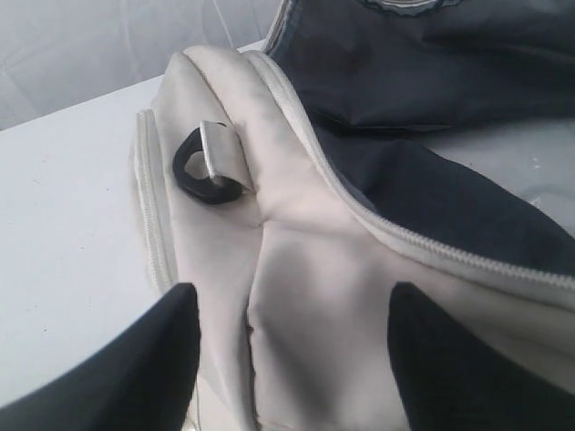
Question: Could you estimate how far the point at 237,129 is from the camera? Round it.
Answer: 21 centimetres

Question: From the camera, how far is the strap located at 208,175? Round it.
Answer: 19 centimetres

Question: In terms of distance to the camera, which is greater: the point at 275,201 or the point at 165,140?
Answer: the point at 165,140

